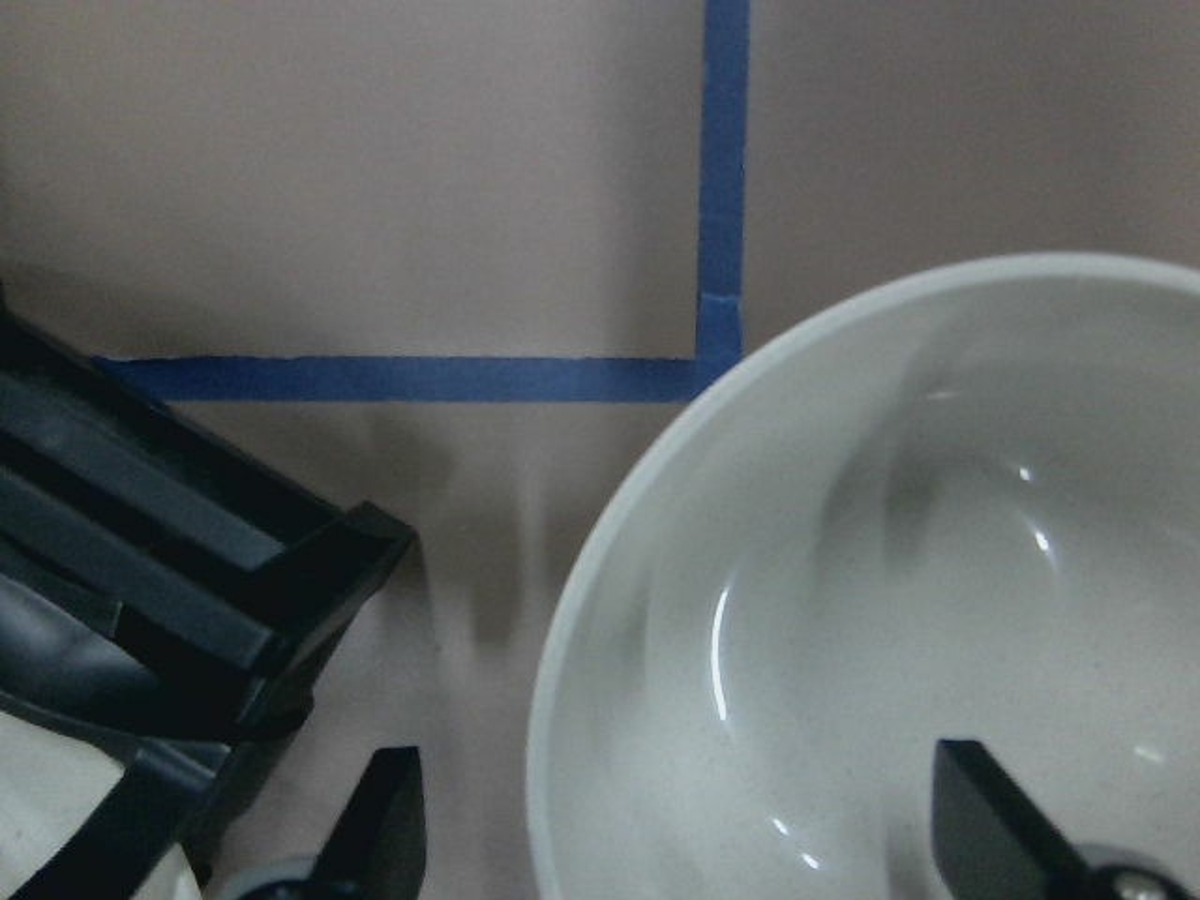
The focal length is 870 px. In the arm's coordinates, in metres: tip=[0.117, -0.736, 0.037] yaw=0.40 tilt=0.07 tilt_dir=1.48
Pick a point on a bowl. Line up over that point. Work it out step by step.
Bowl: pixel (914, 533)
Going straight down, the gripper lands at: (662, 724)
Gap right in the picture ≈ 0.056 m
Gap up in the picture ≈ 0.038 m
Picture right, in the arm's axes = (cos(yaw), sin(yaw)) = (cos(0.40), sin(0.40)) = (0.921, 0.389)
Picture up, in the arm's axes = (-sin(yaw), cos(yaw)) = (-0.389, 0.921)
Move = gap right × picture right + gap up × picture up = 0.056 × (0.921, 0.389) + 0.038 × (-0.389, 0.921) = (0.037, 0.057) m
New position = tip + move = (0.117, -0.736) + (0.037, 0.057) = (0.154, -0.679) m
Length of the move = √(0.037² + 0.057²) = 0.068 m
Lined up before moving (within 0.02 m)? 0.068 ≥ 0.02, so no
